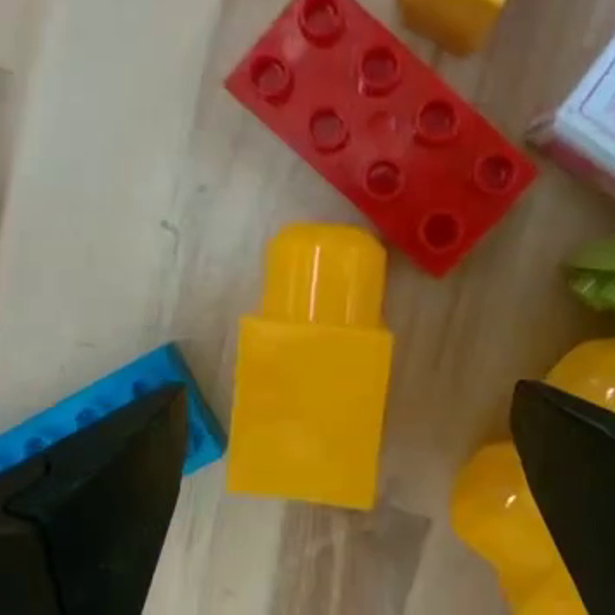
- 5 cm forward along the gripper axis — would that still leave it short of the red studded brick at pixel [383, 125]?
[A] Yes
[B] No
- [B]
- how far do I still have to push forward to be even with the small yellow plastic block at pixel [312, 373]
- 6 mm.
